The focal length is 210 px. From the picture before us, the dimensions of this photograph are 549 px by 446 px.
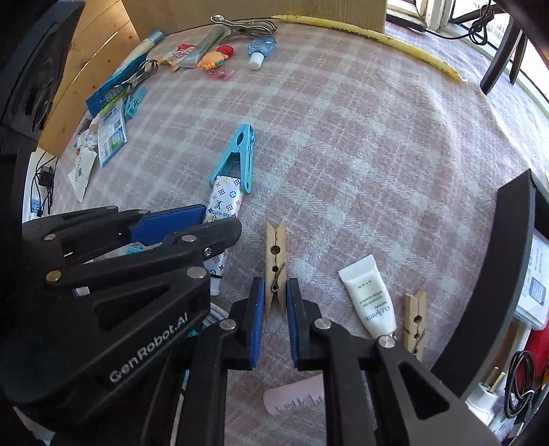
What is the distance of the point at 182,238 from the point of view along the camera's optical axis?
0.089 metres

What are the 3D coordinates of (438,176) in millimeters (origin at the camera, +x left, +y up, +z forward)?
(-115, 37, 113)

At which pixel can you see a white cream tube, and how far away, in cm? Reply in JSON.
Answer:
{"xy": [371, 302], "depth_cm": 10.9}

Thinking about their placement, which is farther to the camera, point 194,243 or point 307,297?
point 307,297

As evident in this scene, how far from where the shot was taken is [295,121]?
0.472 ft

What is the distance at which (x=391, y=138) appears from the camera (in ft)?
0.411

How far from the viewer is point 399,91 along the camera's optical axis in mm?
129

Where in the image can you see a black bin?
[494,274]

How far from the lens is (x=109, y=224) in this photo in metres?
0.090

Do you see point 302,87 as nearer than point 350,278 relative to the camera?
No

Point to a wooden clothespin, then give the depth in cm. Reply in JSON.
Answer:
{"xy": [275, 268], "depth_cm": 12.0}

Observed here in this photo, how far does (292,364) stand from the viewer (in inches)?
4.52

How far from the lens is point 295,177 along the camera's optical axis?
136mm

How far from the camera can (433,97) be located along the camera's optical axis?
121 millimetres

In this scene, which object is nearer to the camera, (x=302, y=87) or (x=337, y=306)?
(x=337, y=306)

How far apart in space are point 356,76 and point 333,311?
189 mm

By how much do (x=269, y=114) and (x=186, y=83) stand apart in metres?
0.130

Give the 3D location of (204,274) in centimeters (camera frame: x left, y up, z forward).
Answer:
(2.5, -1.7, 7.2)

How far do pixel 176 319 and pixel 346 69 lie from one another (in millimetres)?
216

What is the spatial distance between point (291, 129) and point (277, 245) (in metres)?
0.085
